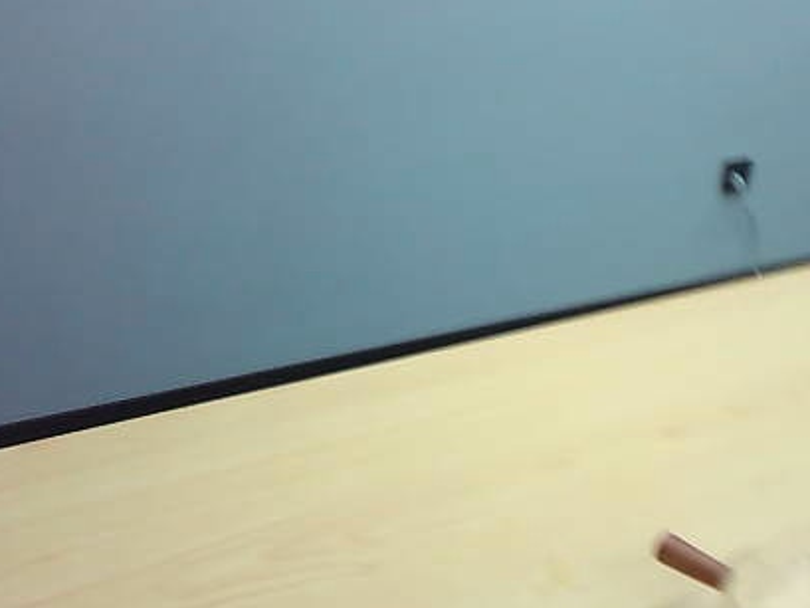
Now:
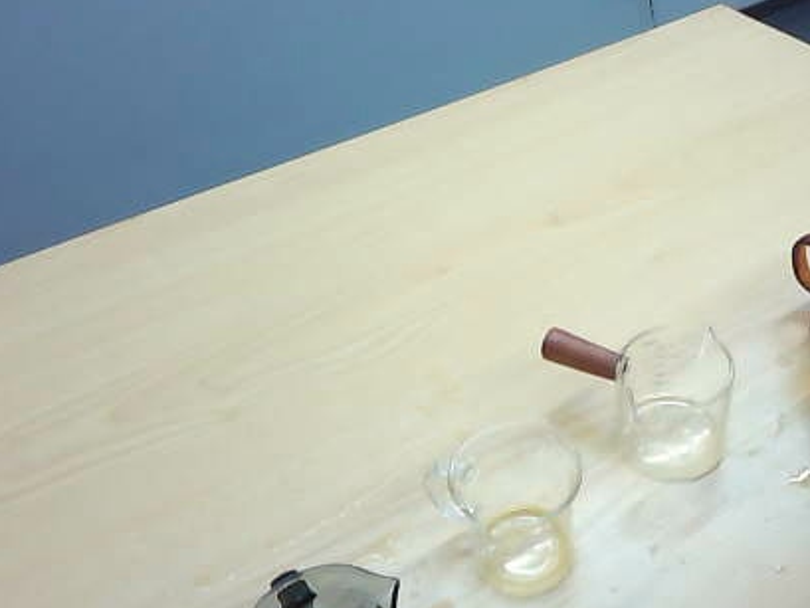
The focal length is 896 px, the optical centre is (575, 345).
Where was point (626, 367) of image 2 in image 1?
[734, 580]
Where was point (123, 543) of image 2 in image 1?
out of view
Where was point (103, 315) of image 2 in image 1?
[271, 463]
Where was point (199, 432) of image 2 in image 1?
[341, 580]
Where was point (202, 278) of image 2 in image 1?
[357, 442]
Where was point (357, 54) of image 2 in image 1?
[481, 250]
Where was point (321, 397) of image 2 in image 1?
[450, 564]
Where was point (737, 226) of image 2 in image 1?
out of view
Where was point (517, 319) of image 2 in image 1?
[630, 519]
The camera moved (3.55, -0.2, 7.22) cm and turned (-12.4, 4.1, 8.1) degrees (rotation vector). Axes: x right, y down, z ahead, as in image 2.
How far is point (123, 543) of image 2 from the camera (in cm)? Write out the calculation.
Same point in image 1: out of view, so can't triangulate
Estimated depth ≈ 45.2 cm
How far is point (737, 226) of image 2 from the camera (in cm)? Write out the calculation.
Same point in image 1: out of view, so can't triangulate
Estimated depth ≈ 63.9 cm
